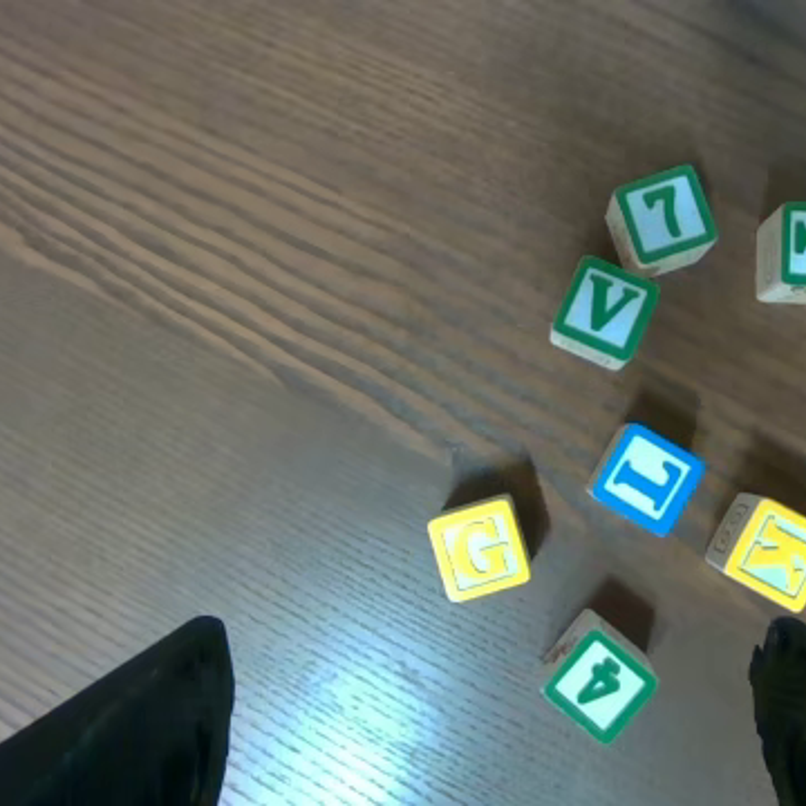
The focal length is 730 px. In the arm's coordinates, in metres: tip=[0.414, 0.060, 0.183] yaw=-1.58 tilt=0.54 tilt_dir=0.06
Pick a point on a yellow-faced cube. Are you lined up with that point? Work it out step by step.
Yellow-faced cube: pixel (478, 547)
Where the gripper would land: (499, 539)
Error right in the image ≈ -0.008 m
Error up in the image ≈ -0.003 m
Image right, in the arm's axes = (cos(yaw), sin(yaw)) = (cos(-1.58), sin(-1.58)) = (-0.009, -1.000)
Image up, in the arm's axes = (-sin(yaw), cos(yaw)) = (1.000, -0.009)
Move = error right × image right + error up × image up = -0.008 × (-0.009, -1.000) + (-0.003) × (1.000, -0.009) = (-0.003, 0.008) m
Target = tip + move = (0.414, 0.060) + (-0.003, 0.008) = (0.411, 0.068) m
Distance to move = √((-0.003)² + 0.008²) = 0.009 m
Lined up (within 0.02 m)? 0.009 < 0.02, so yes
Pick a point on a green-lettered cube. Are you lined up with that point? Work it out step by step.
Green-lettered cube: pixel (603, 316)
Where the gripper would land: (499, 539)
Error right in the image ≈ 0.035 m
Error up in the image ≈ 0.078 m
Image right, in the arm's axes = (cos(yaw), sin(yaw)) = (cos(-1.58), sin(-1.58)) = (-0.009, -1.000)
Image up, in the arm's axes = (-sin(yaw), cos(yaw)) = (1.000, -0.009)
Move = error right × image right + error up × image up = 0.035 × (-0.009, -1.000) + 0.078 × (1.000, -0.009) = (0.078, -0.036) m
Target = tip + move = (0.414, 0.060) + (0.078, -0.036) = (0.492, 0.024) m
Distance to move = √(0.078² + (-0.036)²) = 0.086 m
Lined up (within 0.02 m)? 0.086 ≥ 0.02, so no
